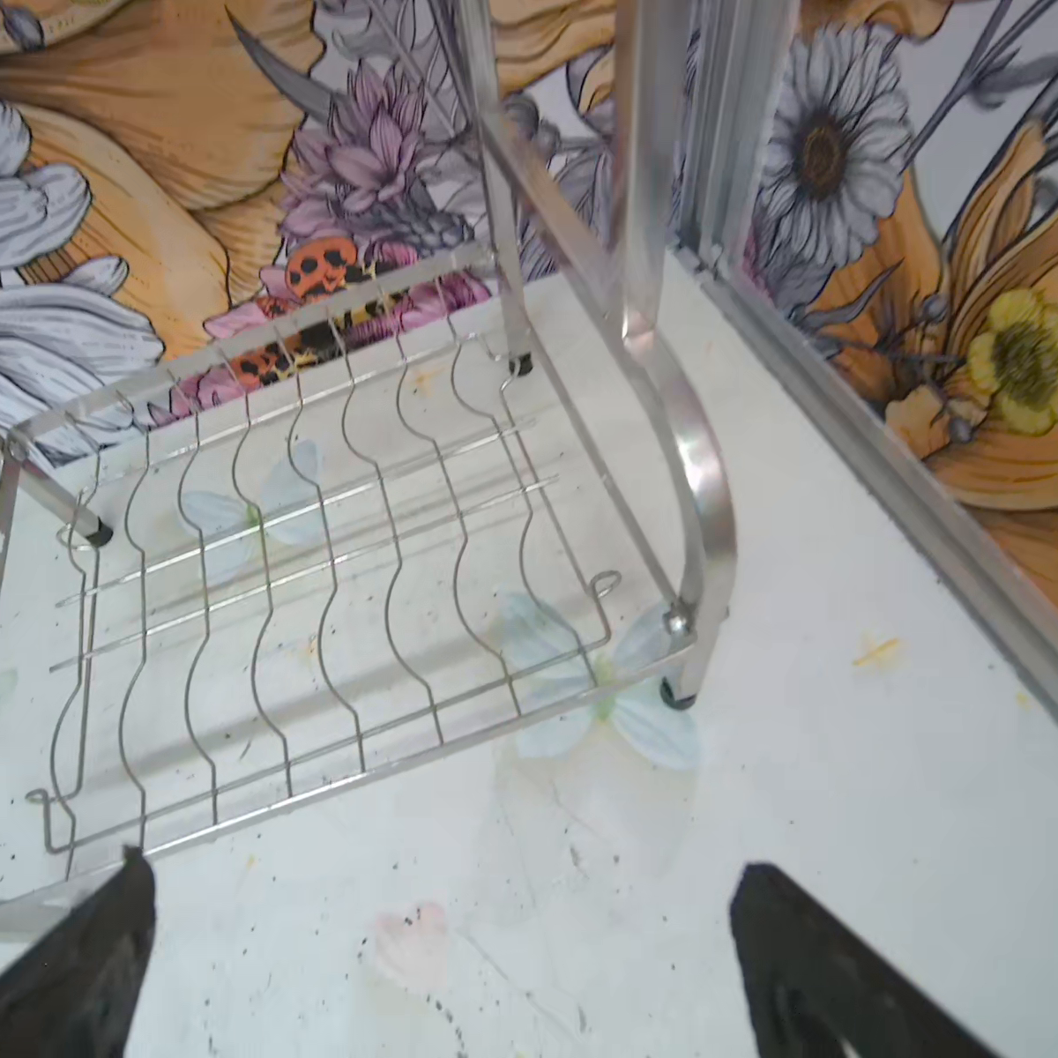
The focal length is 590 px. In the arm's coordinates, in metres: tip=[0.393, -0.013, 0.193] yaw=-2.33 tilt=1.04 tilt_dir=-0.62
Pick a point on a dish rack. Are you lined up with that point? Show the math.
Dish rack: at (310, 567)
Spot straight below the gripper: (544, 930)
Gap right in the image ≈ -0.132 m
Gap up in the image ≈ 0.182 m
Image right, in the arm's axes = (cos(yaw), sin(yaw)) = (cos(-2.33), sin(-2.33)) = (-0.688, -0.725)
Image up, in the arm's axes = (-sin(yaw), cos(yaw)) = (0.725, -0.688)
Move = gap right · image right + gap up · image up = -0.132 · (-0.688, -0.725) + 0.182 · (0.725, -0.688) = (0.223, -0.030) m
Goal = tip + move = (0.393, -0.013) + (0.223, -0.030) = (0.616, -0.043) m
Length of the move = √(0.223² + (-0.030)²) = 0.225 m
Lined up (within 0.02 m)? 0.225 ≥ 0.02, so no
